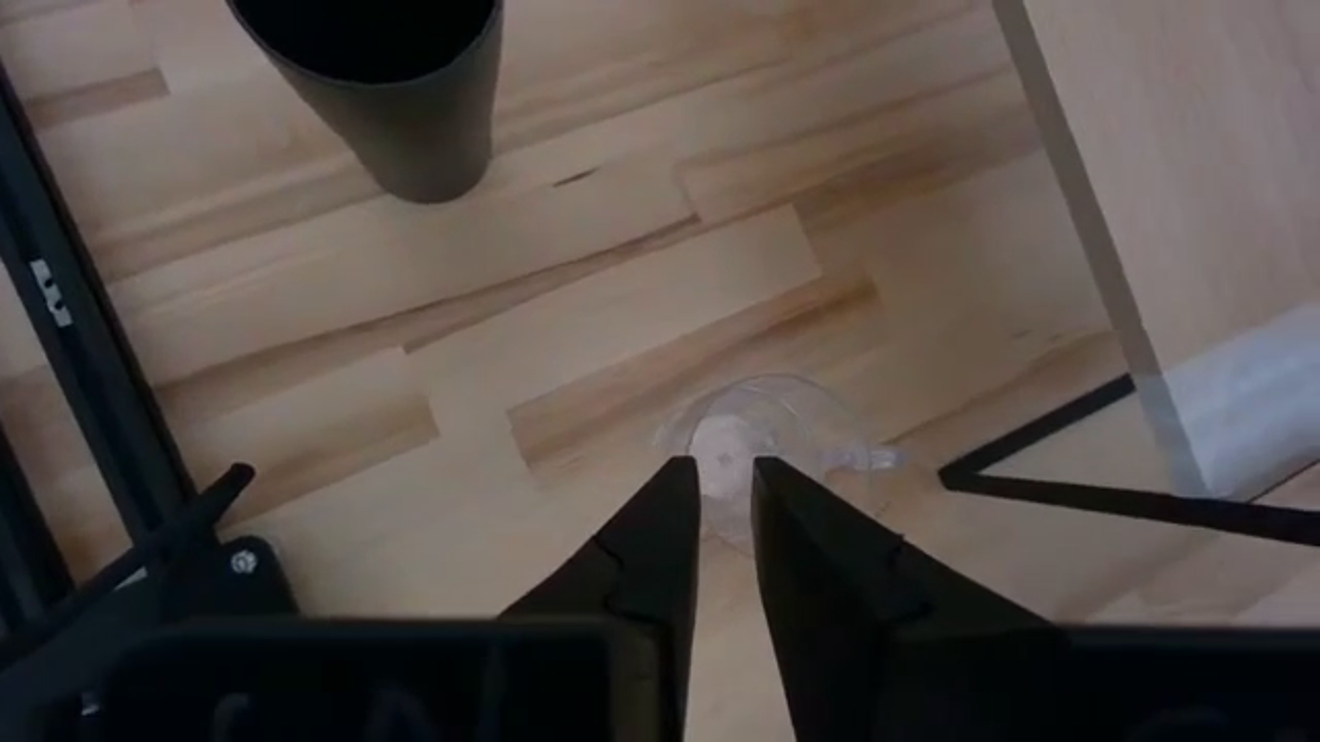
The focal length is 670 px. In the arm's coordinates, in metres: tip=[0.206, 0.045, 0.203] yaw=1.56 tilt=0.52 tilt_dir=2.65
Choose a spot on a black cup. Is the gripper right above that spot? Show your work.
Black cup: at (386, 62)
Going straight down, the gripper lands at: (571, 465)
Gap right in the image ≈ -0.083 m
Gap up in the image ≈ 0.159 m
Image right, in the arm's axes = (cos(yaw), sin(yaw)) = (cos(1.56), sin(1.56)) = (0.011, 1.000)
Image up, in the arm's axes = (-sin(yaw), cos(yaw)) = (-1.000, 0.011)
Move = gap right × image right + gap up × image up = -0.083 × (0.011, 1.000) + 0.159 × (-1.000, 0.011) = (-0.160, -0.081) m
Target = tip + move = (0.206, 0.045) + (-0.160, -0.081) = (0.046, -0.036) m
Distance to move = √((-0.160)² + (-0.081)²) = 0.179 m
Lined up (within 0.02 m)? 0.179 ≥ 0.02, so no
